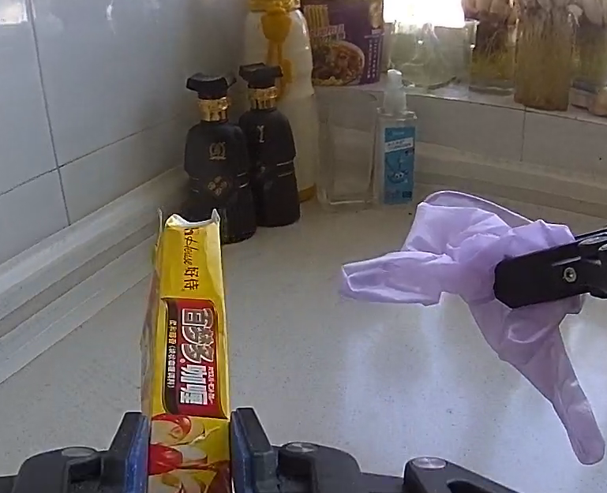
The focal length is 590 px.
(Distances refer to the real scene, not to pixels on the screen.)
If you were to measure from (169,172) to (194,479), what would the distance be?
0.447 metres

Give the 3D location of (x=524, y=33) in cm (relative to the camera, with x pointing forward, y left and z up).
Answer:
(54.2, -23.7, 21.9)

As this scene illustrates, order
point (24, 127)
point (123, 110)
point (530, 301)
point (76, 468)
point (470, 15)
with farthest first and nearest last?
point (470, 15)
point (123, 110)
point (24, 127)
point (530, 301)
point (76, 468)

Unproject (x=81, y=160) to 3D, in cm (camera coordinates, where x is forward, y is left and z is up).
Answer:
(42.9, 17.3, 7.0)

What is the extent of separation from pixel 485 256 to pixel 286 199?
36.0 centimetres

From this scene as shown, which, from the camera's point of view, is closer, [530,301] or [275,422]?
[530,301]

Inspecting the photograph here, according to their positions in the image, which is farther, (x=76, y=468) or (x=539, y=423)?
(x=539, y=423)

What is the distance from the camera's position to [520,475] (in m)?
0.277

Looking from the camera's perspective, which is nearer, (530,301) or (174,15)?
(530,301)

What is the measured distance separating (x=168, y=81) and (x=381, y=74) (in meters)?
0.271

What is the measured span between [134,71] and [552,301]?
0.390 m

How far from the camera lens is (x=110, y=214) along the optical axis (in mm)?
456

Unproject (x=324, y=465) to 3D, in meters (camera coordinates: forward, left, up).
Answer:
(0.094, -0.005, -0.037)

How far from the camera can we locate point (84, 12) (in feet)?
1.311

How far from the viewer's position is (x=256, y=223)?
1.825ft

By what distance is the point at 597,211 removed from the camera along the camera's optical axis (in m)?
0.543

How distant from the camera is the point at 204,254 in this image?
144 mm

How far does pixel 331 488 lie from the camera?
0.085 m

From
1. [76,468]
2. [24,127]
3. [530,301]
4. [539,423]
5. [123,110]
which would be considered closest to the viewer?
[76,468]

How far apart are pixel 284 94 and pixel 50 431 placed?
379 millimetres

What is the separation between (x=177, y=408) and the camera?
4.65 inches

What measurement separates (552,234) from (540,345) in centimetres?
4.3

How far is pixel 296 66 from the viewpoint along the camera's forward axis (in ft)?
1.806
